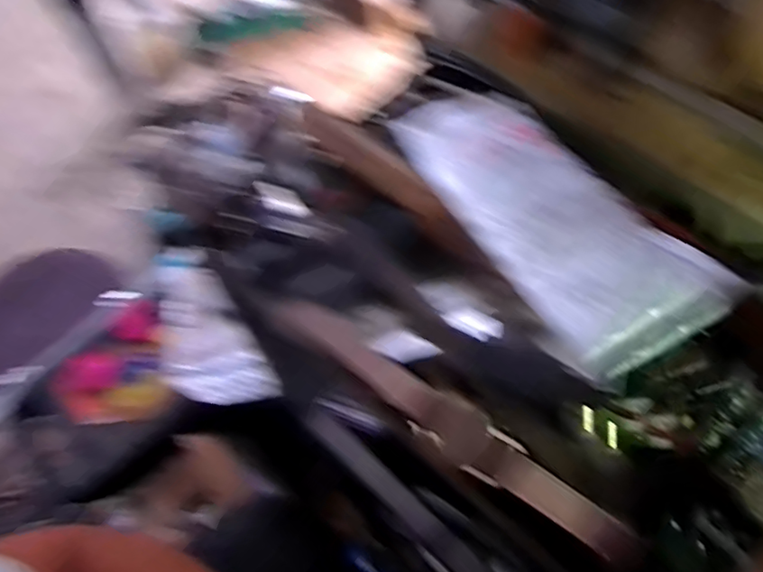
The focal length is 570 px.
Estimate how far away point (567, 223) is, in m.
0.311
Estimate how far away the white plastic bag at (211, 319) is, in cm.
66.4
